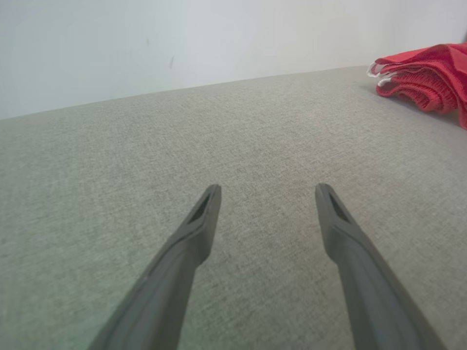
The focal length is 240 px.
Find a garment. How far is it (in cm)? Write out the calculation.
Location: (445, 76)
Edge pixels: (452, 44), (464, 128)
Apparent size = √((464 − 452)² + (128 − 44)²) = 85 px
Physical size ≈ 9.1 cm
Depth = focal length × physical size / apparent size = 240 × 9.1 / 85 = 25.7 cm
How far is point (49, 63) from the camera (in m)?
0.333
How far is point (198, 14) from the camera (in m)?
0.412
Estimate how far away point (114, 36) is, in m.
0.362
